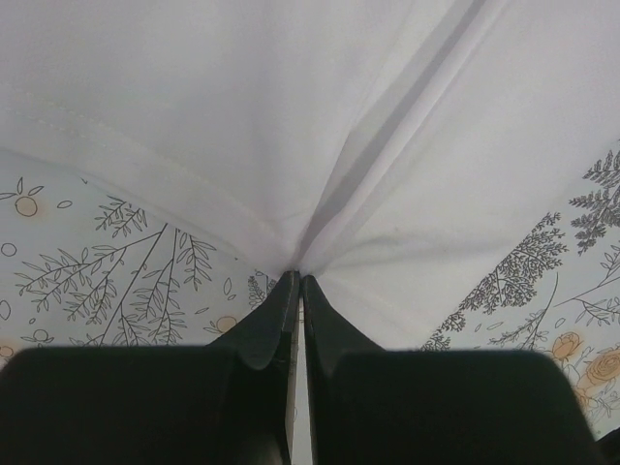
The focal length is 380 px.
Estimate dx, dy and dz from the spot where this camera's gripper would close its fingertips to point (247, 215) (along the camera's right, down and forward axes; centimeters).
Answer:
(-2.2, -2.7, 1.1)

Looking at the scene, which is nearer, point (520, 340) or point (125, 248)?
point (125, 248)

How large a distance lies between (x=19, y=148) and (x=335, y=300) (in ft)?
0.47

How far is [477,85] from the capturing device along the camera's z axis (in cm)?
14.6

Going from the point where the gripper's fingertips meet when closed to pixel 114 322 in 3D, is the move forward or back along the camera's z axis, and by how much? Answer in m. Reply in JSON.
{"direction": "forward", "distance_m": 0.027}

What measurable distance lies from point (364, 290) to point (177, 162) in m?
0.10

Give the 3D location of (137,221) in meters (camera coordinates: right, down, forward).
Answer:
(-0.068, -0.006, 0.157)

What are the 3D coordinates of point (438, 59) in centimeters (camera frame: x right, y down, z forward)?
(5.1, -6.6, 14.0)

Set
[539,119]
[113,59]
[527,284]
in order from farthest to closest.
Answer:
[527,284]
[539,119]
[113,59]

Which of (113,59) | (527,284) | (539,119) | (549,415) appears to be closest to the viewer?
(549,415)

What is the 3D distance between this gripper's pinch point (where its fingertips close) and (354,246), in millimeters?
33

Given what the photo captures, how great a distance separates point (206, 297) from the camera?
0.579ft

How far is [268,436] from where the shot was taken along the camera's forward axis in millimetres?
60

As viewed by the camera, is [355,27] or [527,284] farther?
[527,284]

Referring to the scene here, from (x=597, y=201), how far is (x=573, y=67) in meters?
0.07

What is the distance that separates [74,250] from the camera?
15.9 centimetres

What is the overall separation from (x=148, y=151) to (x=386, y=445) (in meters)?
0.14

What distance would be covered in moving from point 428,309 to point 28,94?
0.19m

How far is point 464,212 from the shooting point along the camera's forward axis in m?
0.17

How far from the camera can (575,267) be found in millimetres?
194

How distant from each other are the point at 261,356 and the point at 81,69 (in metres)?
0.12

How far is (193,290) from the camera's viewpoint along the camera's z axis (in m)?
0.17

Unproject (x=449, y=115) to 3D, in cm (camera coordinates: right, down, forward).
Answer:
(5.8, -4.7, 14.9)

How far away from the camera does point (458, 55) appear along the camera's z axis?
0.14 metres

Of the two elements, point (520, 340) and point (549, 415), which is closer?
point (549, 415)

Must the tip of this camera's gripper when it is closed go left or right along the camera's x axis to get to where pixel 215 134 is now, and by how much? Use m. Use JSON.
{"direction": "left", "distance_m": 0.032}

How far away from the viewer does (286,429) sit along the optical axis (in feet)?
0.21
